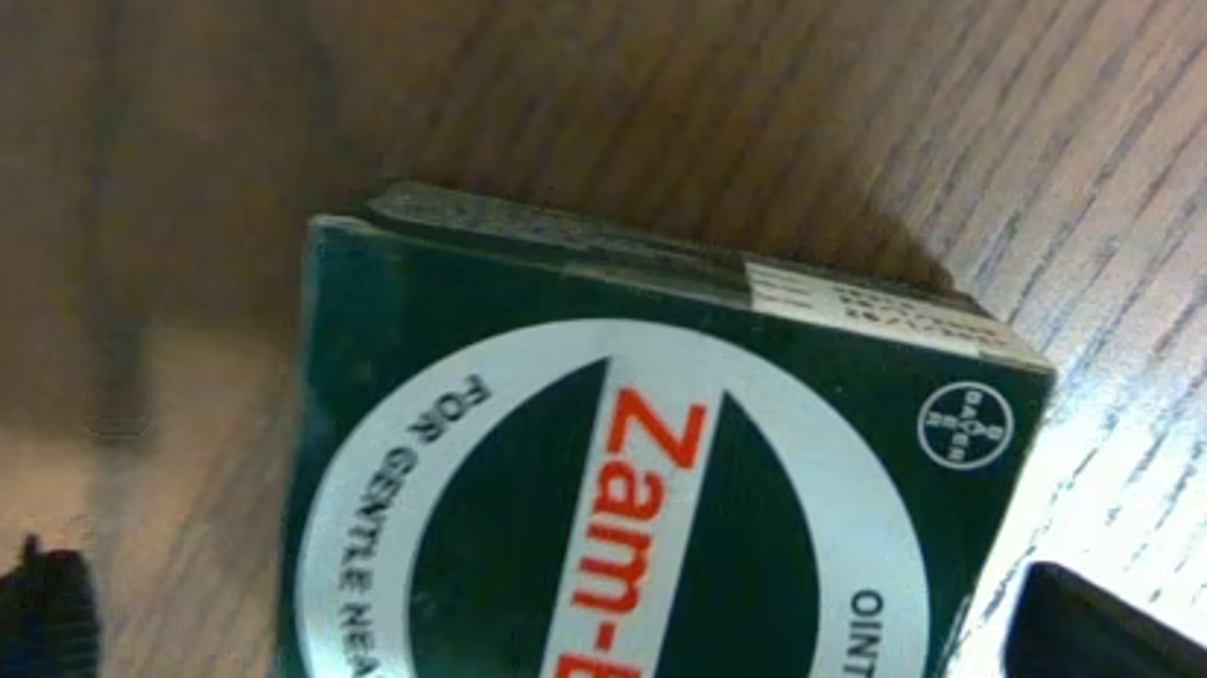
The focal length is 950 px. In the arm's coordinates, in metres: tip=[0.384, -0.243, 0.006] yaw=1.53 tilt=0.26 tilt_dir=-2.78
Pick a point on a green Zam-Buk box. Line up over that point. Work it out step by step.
Green Zam-Buk box: pixel (644, 542)
Going straight down, the gripper lands at: (547, 636)
Error right in the picture ≈ 0.009 m
Error up in the picture ≈ 0.016 m
Picture right, in the arm's axes = (cos(yaw), sin(yaw)) = (cos(1.53), sin(1.53)) = (0.041, 0.999)
Picture up, in the arm's axes = (-sin(yaw), cos(yaw)) = (-0.999, 0.041)
Move = error right · picture right + error up · picture up = 0.009 · (0.041, 0.999) + 0.016 · (-0.999, 0.041) = (-0.016, 0.010) m
New position = tip + move = (0.384, -0.243) + (-0.016, 0.010) = (0.368, -0.233) m
Distance to move = √((-0.016)² + 0.010²) = 0.019 m
Lined up already (within 0.02 m)? 0.019 < 0.02, so yes
